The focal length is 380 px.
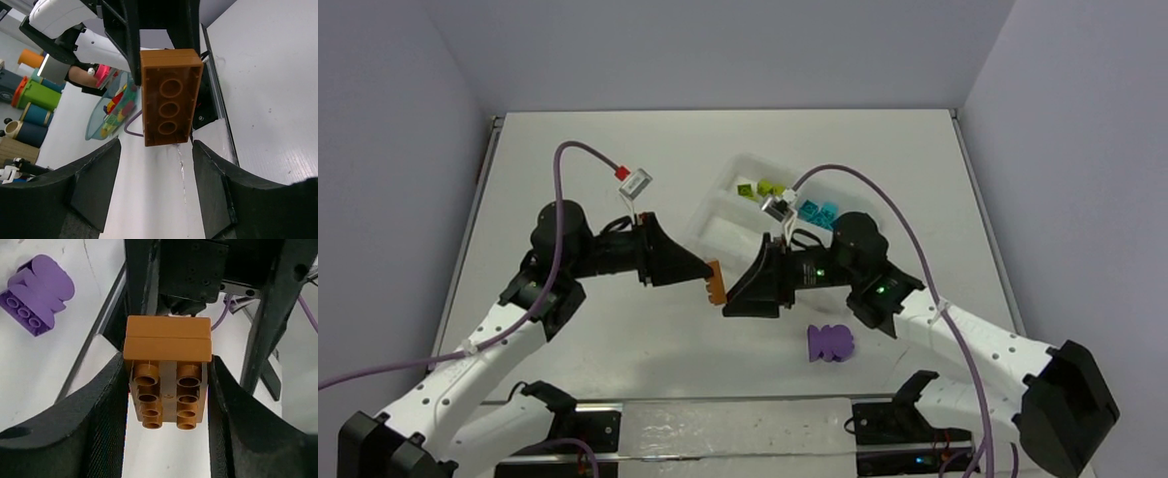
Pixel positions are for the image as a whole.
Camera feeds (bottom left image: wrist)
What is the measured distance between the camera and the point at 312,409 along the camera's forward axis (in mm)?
1329

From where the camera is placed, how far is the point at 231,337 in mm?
866

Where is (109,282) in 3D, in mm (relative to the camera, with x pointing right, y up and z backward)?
(-74, 116, -571)

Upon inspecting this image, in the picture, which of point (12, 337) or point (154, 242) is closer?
point (154, 242)

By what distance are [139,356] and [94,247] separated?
1.540 feet

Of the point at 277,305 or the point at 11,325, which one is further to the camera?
the point at 11,325

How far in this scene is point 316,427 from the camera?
1397 millimetres

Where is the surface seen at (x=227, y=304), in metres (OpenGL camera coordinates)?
(0.153, 0.120, -0.826)

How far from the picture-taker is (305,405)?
1322 millimetres

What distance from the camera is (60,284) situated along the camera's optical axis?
0.447m

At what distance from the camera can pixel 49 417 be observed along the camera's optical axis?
0.294 ft

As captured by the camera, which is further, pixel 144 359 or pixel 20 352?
pixel 20 352

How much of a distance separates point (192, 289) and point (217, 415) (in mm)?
132

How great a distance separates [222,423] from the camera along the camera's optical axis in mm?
84

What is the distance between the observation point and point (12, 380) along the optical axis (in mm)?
405

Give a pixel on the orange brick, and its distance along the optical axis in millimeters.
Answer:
(168, 344), 134 millimeters

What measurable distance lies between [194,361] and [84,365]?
1.204 feet

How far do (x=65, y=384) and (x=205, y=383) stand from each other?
13.58 inches
